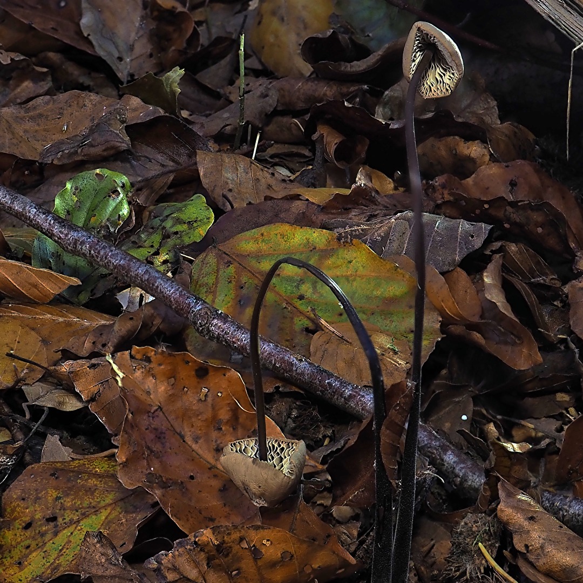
What's the real length of the bare stick located at [241, 93], longest dimension (mm)? About 42mm, I think.
What's the distance from my viewpoint to the brown leaf located at [184, 435] (mm)? I'd say 239mm.
Can you tell whether the brown leaf located at [184, 435] is broader than 35mm? Yes.
How much jaw opening does the mushroom cap located at [267, 472] require (mm)? That'd be about 18mm.
Looking at this photo, what's the depth of the mushroom cap located at [267, 472] (mm)? 204mm from the camera.
Can you tell how far the green leaf located at [304, 290] is from the camera (mm)? 281mm from the camera.
Which has the lower depth value, the thin dark stalk located at [377, 411] or the bare stick located at [241, 93]? Looks like the thin dark stalk.
